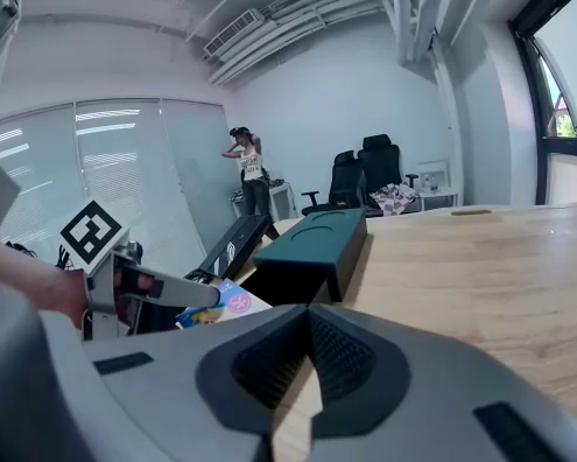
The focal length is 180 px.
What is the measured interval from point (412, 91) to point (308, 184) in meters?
1.912

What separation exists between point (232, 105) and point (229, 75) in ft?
2.021

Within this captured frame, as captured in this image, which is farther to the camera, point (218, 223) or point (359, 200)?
point (218, 223)

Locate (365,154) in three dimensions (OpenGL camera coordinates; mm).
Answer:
(933, 938, -1911)

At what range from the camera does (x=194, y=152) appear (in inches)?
92.44

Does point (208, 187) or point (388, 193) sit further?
point (208, 187)

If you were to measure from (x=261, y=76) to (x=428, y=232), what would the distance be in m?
3.297

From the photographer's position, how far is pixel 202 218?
251.1 cm

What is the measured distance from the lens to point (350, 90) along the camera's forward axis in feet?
5.870

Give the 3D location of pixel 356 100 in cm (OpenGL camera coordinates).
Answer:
(83.4, 167.0, -181.2)

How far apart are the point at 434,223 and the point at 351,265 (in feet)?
0.911

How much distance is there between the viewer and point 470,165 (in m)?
1.245

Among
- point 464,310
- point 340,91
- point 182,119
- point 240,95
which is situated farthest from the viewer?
point 240,95

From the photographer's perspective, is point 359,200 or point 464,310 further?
point 359,200

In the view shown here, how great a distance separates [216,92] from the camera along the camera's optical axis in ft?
8.141

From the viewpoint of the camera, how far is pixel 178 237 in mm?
2253

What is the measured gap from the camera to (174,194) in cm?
217.9

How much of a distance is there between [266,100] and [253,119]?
38.4cm

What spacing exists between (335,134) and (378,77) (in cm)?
94.6

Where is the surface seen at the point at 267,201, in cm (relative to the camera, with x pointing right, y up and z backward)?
(-28.4, 39.5, -233.1)

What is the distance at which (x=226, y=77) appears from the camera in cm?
219.5

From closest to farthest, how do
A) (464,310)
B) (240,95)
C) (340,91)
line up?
(464,310) → (340,91) → (240,95)

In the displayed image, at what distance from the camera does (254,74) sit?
2337mm
